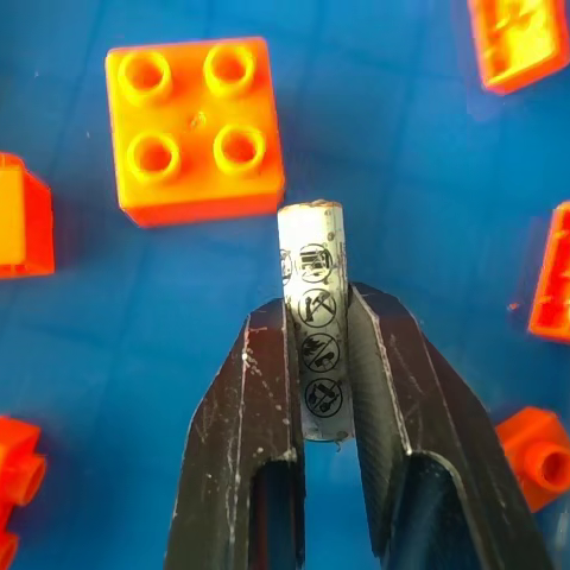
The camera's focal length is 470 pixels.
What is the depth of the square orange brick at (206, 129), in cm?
8.8
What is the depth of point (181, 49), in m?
0.091
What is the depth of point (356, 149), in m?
0.111
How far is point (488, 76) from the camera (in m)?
0.111
